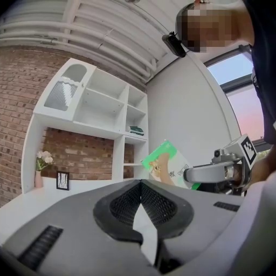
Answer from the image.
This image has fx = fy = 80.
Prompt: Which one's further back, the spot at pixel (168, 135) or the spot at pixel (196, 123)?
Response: the spot at pixel (168, 135)

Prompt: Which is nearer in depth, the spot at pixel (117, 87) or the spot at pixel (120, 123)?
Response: the spot at pixel (120, 123)

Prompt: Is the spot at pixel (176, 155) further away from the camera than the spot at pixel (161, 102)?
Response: no

